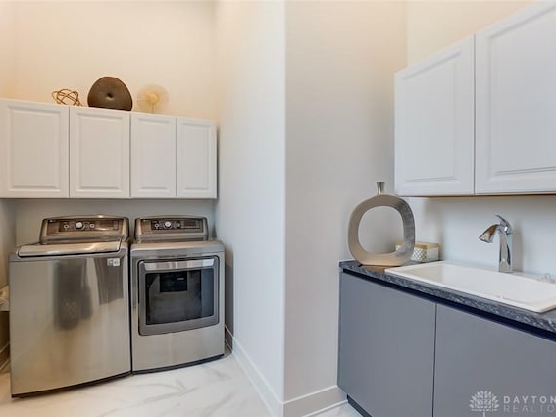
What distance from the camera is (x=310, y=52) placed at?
1626mm

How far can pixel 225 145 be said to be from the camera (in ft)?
8.55

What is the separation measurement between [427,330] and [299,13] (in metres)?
1.67

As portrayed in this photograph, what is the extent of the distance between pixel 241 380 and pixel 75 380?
3.48 ft

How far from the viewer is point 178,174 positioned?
263 centimetres

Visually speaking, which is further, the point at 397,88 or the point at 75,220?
the point at 75,220

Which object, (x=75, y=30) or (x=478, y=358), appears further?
(x=75, y=30)

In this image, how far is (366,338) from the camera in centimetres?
156

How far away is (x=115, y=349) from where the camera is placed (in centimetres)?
195

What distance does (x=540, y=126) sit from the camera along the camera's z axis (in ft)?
3.85

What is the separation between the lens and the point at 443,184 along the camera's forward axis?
1.54 metres

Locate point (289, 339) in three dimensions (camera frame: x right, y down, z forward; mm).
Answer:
(60, 705, 1580)

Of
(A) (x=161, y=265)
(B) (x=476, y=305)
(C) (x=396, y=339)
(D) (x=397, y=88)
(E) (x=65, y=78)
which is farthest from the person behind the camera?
(E) (x=65, y=78)

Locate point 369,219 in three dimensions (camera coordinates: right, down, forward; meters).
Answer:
(0.58, 0.07, 1.90)

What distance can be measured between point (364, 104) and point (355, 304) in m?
1.19

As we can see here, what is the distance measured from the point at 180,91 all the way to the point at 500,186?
277 centimetres

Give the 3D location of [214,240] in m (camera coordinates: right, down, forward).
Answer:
(-0.59, 0.30, 2.67)

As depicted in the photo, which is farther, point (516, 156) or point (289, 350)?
point (289, 350)

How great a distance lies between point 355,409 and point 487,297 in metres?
1.09

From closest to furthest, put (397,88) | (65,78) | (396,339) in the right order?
(396,339) → (397,88) → (65,78)

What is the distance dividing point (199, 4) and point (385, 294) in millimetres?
3239

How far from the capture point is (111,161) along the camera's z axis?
2.38 metres

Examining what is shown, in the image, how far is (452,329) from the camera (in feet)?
3.85
